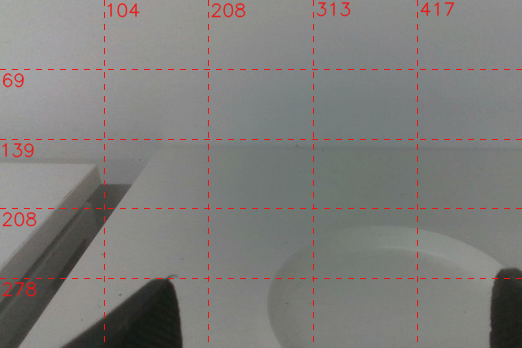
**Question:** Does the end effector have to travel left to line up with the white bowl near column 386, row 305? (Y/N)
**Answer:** N.

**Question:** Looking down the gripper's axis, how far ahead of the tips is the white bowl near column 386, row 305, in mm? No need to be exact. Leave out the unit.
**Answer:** 217

